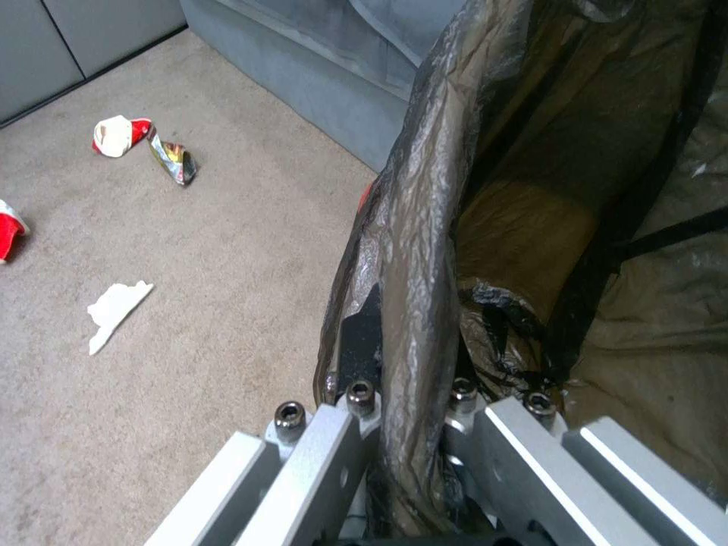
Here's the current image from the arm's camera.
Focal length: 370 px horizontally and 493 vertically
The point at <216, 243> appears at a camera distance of 78.2 centimeters.
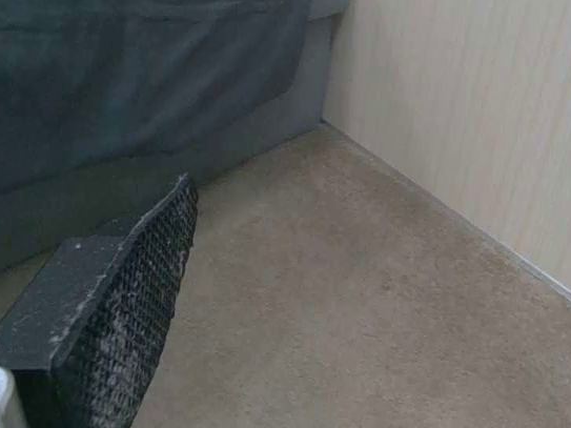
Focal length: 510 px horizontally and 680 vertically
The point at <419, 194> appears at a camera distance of 88.9 centimeters.
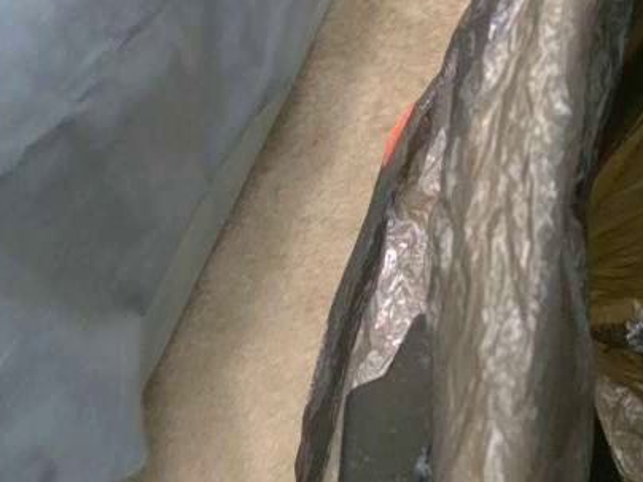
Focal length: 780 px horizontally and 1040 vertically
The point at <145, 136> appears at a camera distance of 53.1 centimeters.
